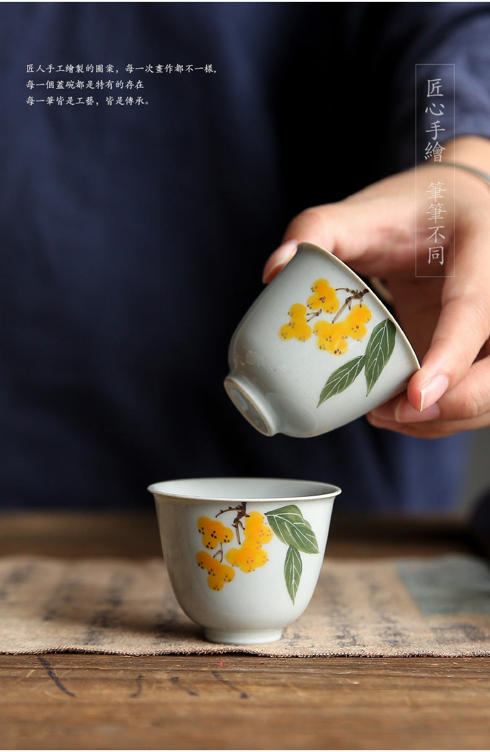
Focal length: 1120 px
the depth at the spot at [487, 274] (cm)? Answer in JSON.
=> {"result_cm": 40.1}
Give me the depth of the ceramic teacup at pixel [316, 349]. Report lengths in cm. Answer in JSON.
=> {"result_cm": 35.5}
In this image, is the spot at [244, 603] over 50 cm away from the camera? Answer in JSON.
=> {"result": false}
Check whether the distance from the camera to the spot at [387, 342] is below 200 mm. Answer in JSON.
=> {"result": false}
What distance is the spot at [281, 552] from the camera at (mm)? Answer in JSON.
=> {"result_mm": 360}
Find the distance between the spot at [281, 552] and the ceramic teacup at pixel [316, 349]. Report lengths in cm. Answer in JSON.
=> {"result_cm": 6.6}
